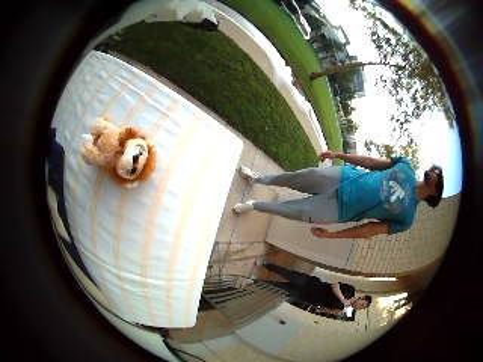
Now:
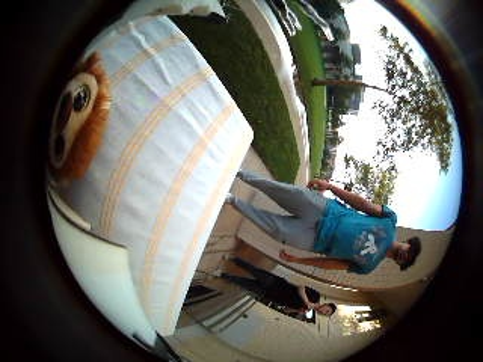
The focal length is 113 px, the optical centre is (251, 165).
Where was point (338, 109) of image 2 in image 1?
[345, 95]
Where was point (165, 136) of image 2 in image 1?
[186, 154]
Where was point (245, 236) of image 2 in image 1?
[275, 239]
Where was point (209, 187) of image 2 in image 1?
[216, 180]
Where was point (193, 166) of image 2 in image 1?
[204, 168]
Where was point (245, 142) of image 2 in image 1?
[236, 149]
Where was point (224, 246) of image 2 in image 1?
[254, 252]
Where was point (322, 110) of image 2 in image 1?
[329, 102]
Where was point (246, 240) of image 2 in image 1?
[277, 244]
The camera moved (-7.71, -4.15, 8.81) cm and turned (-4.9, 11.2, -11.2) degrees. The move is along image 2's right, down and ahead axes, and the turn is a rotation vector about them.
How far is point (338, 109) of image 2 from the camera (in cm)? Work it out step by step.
Same point in image 1: (345, 95)
Lens distortion: too large to triangulate
Depth by eye ≈ 434.0 cm
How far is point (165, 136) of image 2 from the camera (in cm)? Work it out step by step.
Same point in image 1: (186, 154)
Lens distortion: too large to triangulate
Depth by eye ≈ 9.9 cm
